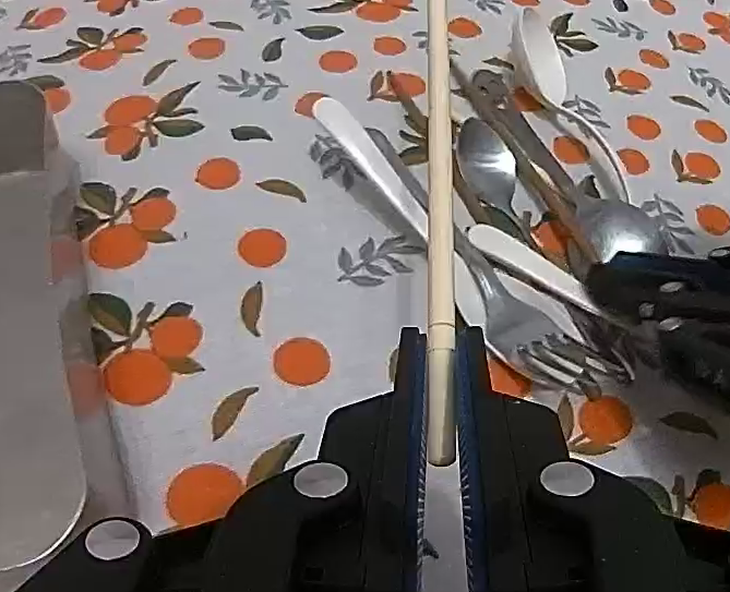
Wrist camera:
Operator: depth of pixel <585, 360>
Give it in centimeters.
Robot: 25.5 cm
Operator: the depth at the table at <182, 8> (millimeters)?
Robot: 385 mm
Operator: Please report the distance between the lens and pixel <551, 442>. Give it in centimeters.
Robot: 9.3 cm
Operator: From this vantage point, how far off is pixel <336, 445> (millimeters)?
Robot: 99 mm
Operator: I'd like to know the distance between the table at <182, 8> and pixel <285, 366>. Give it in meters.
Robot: 0.258 m
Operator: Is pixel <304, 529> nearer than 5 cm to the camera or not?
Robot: No
